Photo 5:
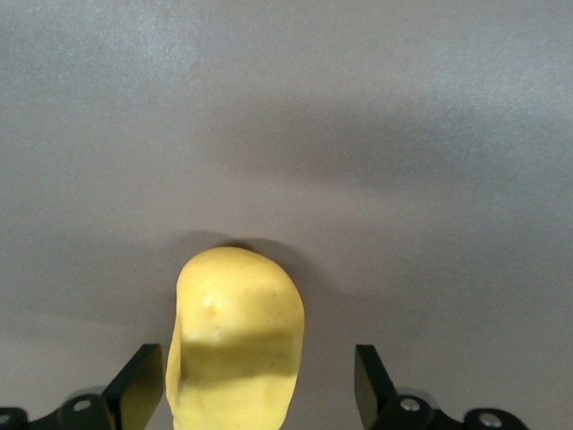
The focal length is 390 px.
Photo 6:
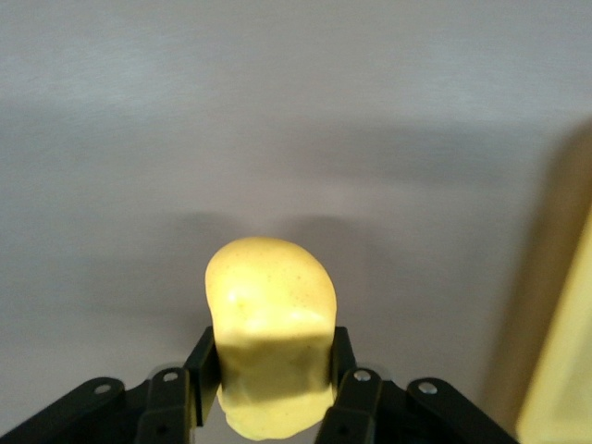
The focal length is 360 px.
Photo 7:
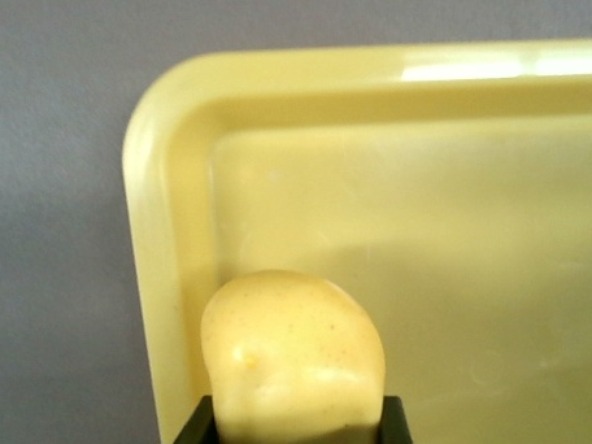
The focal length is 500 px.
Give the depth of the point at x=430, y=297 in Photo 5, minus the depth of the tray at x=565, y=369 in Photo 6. -0.048 m
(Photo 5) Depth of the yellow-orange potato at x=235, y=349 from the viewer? about 0.146 m
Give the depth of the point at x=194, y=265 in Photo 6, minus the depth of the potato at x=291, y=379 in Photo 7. 0.082 m
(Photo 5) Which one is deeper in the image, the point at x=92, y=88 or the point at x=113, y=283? the point at x=113, y=283
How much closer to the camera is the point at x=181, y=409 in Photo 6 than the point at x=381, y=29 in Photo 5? 0.058 m
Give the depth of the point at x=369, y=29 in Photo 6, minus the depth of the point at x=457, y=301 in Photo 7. -0.031 m
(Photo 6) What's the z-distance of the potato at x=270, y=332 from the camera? about 0.133 m
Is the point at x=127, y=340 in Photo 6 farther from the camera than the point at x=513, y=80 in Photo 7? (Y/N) Y
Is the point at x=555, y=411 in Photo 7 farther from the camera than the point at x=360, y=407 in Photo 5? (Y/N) Y
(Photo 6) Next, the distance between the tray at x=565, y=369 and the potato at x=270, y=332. about 0.221 m
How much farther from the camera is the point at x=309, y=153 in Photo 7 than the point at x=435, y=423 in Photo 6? 0.106 m
